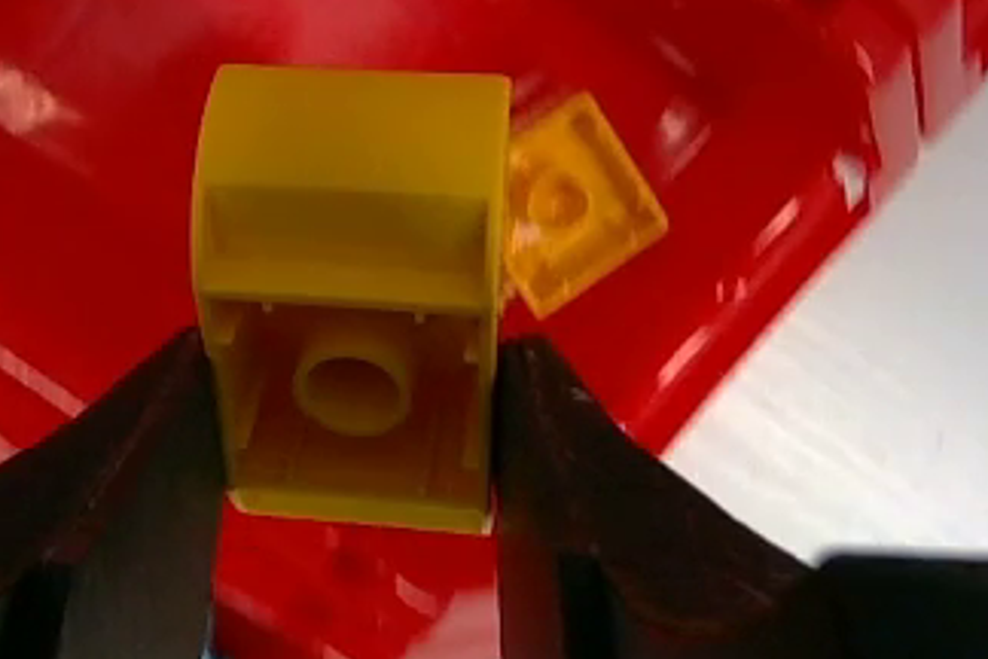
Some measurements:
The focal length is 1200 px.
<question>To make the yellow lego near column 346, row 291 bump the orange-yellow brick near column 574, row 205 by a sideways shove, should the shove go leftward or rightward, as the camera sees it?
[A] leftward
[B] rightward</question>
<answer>B</answer>
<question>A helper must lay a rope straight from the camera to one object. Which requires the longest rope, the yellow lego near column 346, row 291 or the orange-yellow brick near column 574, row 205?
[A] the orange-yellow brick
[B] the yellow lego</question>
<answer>A</answer>
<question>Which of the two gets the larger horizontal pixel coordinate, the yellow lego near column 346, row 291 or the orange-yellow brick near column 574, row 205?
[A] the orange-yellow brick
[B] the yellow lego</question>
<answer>A</answer>
